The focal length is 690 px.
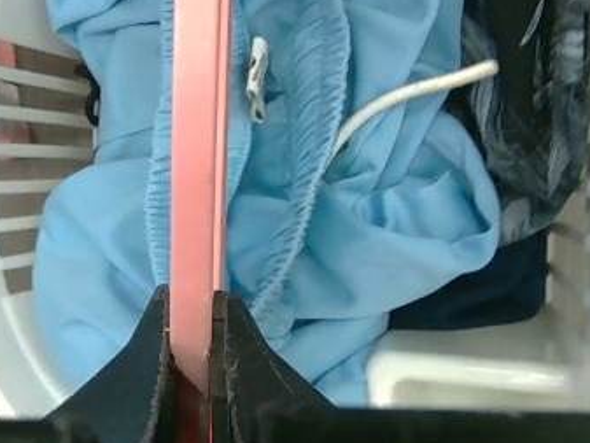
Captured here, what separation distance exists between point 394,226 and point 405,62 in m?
0.073

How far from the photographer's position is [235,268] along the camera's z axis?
340 millimetres

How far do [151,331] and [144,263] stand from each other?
23.5 centimetres

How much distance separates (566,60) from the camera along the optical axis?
27.9 centimetres

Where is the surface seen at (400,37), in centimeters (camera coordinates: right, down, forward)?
(4.6, -8.1, 30.9)

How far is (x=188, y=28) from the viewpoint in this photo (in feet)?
0.346

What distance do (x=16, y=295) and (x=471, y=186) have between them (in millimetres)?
248

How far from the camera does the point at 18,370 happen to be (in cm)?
35.0

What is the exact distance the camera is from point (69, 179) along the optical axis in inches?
13.92

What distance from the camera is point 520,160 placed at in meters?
0.301

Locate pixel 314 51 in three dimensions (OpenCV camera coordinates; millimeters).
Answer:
(8, -76, 311)

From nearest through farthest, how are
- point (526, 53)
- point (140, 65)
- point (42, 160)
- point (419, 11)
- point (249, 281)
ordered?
point (526, 53), point (419, 11), point (249, 281), point (140, 65), point (42, 160)

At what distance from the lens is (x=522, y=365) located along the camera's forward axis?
0.318 m

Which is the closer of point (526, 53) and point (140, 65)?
point (526, 53)

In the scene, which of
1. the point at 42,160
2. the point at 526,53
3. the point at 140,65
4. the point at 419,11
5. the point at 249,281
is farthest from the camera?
the point at 42,160

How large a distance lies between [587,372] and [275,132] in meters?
0.170

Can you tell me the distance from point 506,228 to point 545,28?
9.6 centimetres

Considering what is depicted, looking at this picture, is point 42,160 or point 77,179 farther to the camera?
point 42,160

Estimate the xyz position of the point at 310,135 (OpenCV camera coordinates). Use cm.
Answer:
(0.6, -3.8, 30.8)

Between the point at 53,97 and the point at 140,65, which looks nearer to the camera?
the point at 140,65

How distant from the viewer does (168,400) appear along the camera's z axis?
3.62 inches

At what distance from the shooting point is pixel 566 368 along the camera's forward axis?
0.311 metres

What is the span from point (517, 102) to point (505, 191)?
4.7 centimetres
